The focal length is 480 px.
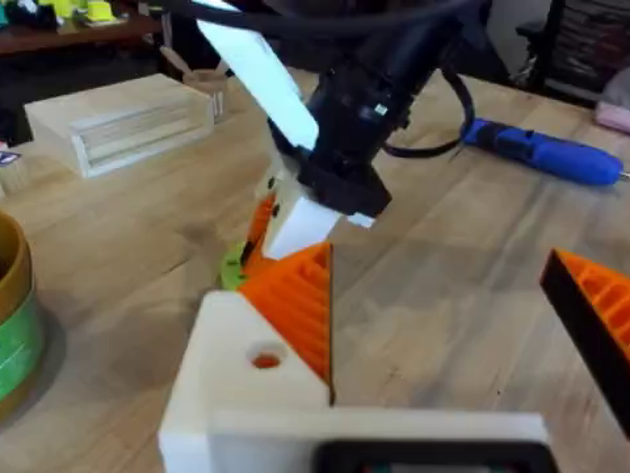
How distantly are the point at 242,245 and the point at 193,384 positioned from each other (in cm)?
33.8

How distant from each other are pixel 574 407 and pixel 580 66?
1.819 m

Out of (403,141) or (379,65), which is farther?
(403,141)

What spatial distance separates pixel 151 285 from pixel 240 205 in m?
0.149

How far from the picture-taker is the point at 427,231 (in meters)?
0.515

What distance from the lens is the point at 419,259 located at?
0.474 metres

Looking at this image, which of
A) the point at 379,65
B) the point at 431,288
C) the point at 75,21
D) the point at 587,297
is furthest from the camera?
the point at 75,21

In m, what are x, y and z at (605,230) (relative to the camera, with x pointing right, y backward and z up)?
(0.334, -0.541, 0.007)

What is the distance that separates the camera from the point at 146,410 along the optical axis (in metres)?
0.320

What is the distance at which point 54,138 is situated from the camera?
556 mm

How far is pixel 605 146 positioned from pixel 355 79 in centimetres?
62.4

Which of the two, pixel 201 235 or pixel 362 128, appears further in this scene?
pixel 201 235

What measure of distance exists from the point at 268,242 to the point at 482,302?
0.700 ft

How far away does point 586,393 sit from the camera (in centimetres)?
35.3

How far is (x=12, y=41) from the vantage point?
131.4cm

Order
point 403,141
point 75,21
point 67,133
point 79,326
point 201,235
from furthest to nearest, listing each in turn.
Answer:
point 75,21 → point 403,141 → point 67,133 → point 201,235 → point 79,326

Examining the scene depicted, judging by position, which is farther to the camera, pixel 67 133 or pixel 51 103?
pixel 51 103

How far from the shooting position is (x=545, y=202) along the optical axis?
1.912 ft

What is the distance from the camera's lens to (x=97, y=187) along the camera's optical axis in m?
0.543

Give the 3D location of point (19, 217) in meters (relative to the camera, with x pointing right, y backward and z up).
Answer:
(-0.298, -0.488, 0.019)

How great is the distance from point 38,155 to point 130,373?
0.373 m

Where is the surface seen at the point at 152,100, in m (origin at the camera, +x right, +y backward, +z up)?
(-0.207, -0.620, 0.174)

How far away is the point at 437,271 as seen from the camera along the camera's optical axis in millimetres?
461
